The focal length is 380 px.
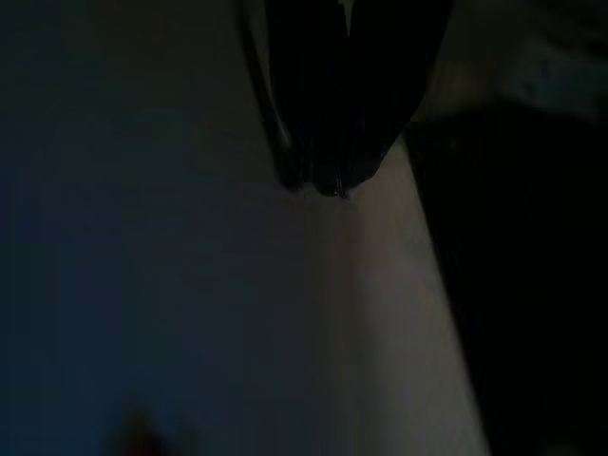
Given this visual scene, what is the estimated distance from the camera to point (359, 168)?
0.286ft

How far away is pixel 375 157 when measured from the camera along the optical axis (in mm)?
84

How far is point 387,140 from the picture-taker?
7.8cm
